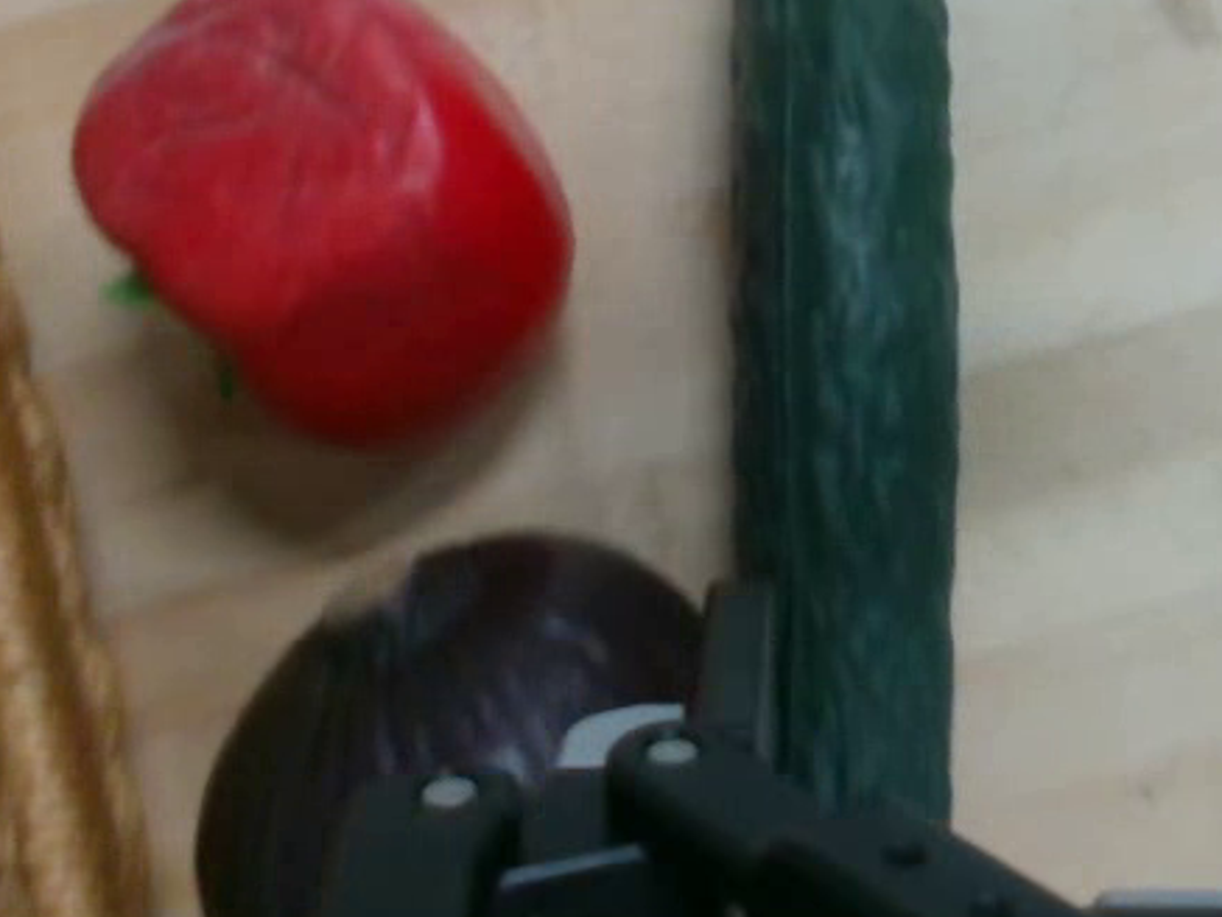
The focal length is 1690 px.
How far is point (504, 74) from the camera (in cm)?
33.3
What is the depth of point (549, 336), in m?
0.32
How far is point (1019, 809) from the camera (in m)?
0.29
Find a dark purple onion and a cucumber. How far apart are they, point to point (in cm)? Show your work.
Dark purple onion: at (454, 733), depth ≈ 23.2 cm
Cucumber: at (843, 297), depth ≈ 27.5 cm
Gap across the image ≈ 8.0 cm
Depth gap = 27.5 - 23.2 = 4.3 cm
Total distance = sqrt(gap across the image^2 + depth gap^2) = sqrt(8.0^2 + 4.3^2) = 9.1 cm
